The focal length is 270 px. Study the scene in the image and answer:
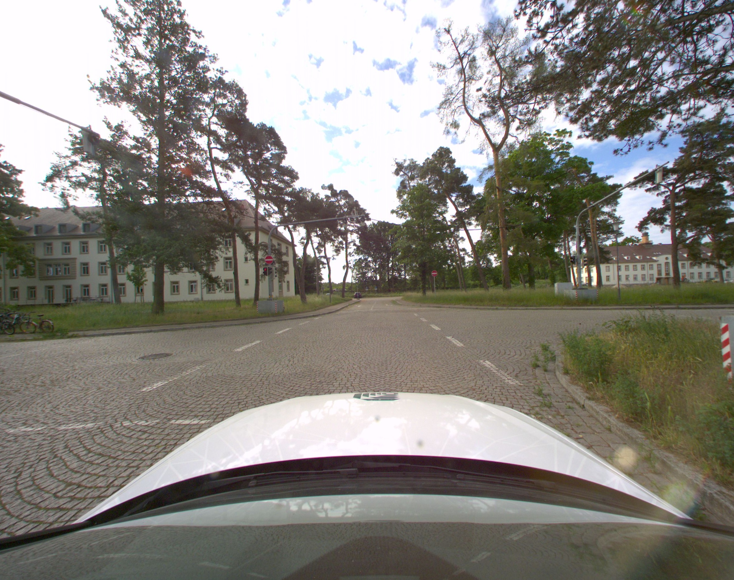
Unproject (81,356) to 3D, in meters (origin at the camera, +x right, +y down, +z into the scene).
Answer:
(-8.36, 1.93, 7.89)

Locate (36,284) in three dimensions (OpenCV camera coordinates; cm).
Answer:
(-5458, -67, 4461)

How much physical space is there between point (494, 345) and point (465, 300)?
1789 cm

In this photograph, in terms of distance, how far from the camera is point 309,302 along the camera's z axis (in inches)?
1087

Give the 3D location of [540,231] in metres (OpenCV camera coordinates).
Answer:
(18.15, -6.10, 29.65)

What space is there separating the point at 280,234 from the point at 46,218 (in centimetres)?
4108

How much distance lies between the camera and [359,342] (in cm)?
816

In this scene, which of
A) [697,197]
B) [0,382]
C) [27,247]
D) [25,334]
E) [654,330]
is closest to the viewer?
[654,330]

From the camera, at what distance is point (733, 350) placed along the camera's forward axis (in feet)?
9.41

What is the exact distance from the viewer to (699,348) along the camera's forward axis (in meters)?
3.39

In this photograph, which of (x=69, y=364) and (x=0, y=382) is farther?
(x=69, y=364)

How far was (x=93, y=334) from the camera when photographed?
12749mm

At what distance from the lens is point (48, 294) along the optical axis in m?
44.7

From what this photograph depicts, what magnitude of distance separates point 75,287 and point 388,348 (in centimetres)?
6114

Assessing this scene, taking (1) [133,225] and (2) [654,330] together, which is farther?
(1) [133,225]

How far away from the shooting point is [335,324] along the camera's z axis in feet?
42.8

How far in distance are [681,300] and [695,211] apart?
1204 centimetres

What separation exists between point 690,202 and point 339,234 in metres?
31.4

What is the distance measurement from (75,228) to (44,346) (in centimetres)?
5450

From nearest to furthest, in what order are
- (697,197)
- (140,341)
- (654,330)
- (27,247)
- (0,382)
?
(654,330) < (0,382) < (140,341) < (697,197) < (27,247)

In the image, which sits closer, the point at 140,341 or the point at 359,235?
the point at 140,341

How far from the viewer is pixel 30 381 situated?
5.76 metres

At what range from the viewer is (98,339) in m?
11.1
